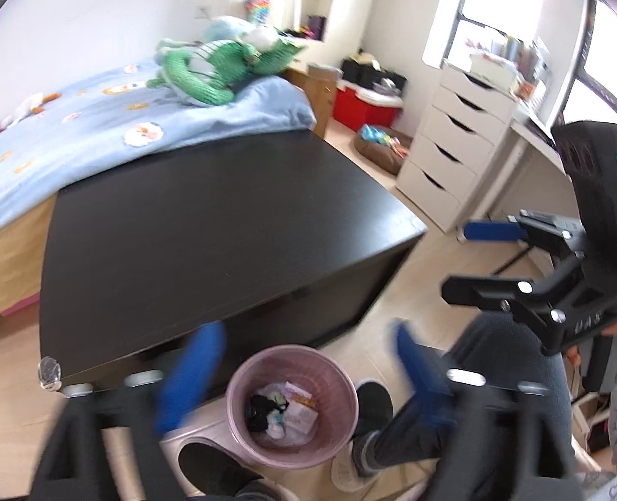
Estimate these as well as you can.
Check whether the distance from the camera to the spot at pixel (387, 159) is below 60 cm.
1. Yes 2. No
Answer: 2.
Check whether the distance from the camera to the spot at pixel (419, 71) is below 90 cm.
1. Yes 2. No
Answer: 2.
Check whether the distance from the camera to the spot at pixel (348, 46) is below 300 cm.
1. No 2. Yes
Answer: 2.
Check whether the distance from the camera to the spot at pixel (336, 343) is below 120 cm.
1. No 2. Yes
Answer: 2.
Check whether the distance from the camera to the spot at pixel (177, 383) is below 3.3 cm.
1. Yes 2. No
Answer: 2.
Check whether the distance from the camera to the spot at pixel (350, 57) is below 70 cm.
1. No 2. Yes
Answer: 1.
